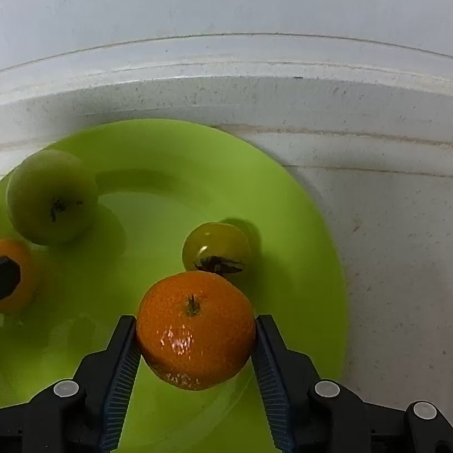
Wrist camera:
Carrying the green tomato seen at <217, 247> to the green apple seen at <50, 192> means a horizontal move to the left in the frame.
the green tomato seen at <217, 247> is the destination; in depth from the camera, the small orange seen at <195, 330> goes farther
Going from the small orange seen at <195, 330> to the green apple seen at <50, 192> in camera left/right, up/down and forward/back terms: 7 centimeters left, 5 centimeters up and 5 centimeters forward.
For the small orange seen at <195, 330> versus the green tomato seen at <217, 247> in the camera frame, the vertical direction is down.
